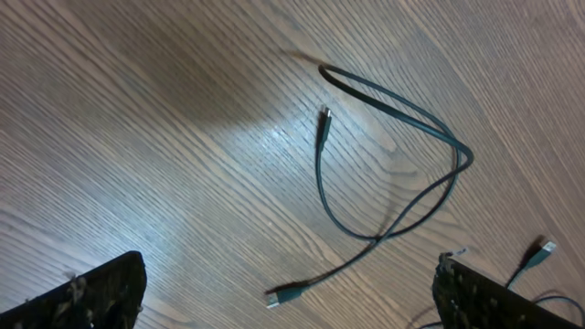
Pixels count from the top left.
What's the depth of pixel (99,240) in this frame? (Unit: cm) Digits only.
27.7

I'm trying to figure out if pixel (57,128) or pixel (452,90) is closer to the camera. Which?
pixel (57,128)

Find the depth of pixel (188,253). (Unit: cm) Digits only.
29.7

How far apart, point to point, are pixel (99,240) and pixel (57,128)? (Unit: cm) Digits only.
10.8

